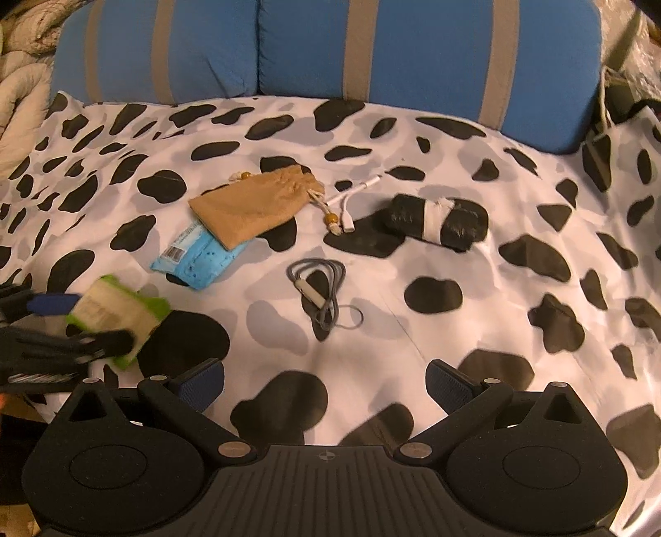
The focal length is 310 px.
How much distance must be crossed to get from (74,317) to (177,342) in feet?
0.312

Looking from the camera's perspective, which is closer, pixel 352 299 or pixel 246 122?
pixel 352 299

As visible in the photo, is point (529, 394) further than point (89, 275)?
No

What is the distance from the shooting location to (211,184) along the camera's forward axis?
0.353 m

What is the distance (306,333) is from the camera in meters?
0.239

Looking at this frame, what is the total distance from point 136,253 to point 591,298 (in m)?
0.493

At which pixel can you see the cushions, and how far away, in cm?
(413, 54), 35.0 cm

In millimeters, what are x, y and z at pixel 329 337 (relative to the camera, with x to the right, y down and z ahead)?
(2, 38, 233)

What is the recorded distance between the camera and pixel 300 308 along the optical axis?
25.2cm

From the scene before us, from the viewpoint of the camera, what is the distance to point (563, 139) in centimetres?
35.2

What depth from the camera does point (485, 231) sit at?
289 millimetres

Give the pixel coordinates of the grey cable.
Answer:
[322,289]

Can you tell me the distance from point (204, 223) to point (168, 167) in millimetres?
165

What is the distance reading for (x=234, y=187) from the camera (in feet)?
1.026

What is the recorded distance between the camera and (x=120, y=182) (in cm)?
34.8

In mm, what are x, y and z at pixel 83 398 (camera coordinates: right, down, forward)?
(-71, 33, 66)

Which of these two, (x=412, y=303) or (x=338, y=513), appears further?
(x=412, y=303)

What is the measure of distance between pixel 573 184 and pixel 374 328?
15.79 inches

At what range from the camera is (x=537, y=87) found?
314mm
